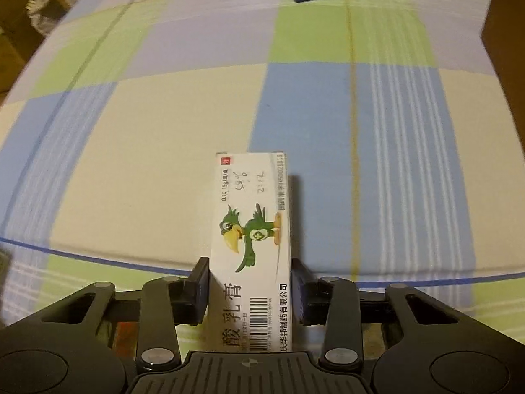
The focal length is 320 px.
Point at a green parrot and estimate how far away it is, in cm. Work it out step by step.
Location: (255, 230)
Edge pixels: (225, 242), (280, 220)
Apparent size = sqrt((280 - 225)^2 + (242 - 220)^2) = 59 px
True size ≈ 2.6 cm
Distance = focal length * true size / apparent size = 320 * 2.6 / 59 = 14.1 cm
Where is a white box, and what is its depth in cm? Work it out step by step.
Location: (248, 296)
Edge pixels: (210, 252), (289, 251)
Apparent size = sqrt((289 - 210)^2 + (252 - 251)^2) = 79 px
True size ≈ 3.4 cm
Distance = focal length * true size / apparent size = 320 * 3.4 / 79 = 13.8 cm
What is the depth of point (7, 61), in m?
0.755
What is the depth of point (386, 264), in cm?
16.0
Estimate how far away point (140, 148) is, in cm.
23.0
